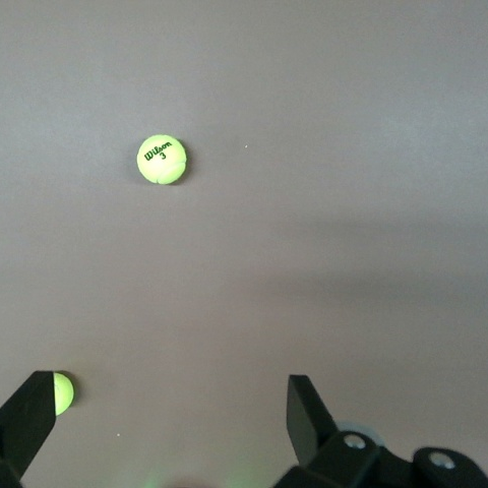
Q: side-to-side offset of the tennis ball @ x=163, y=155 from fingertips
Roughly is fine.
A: Left by 0.04 m
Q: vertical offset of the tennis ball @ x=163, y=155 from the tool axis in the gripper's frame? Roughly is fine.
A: Up by 0.16 m
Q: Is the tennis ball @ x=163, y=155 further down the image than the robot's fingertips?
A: No
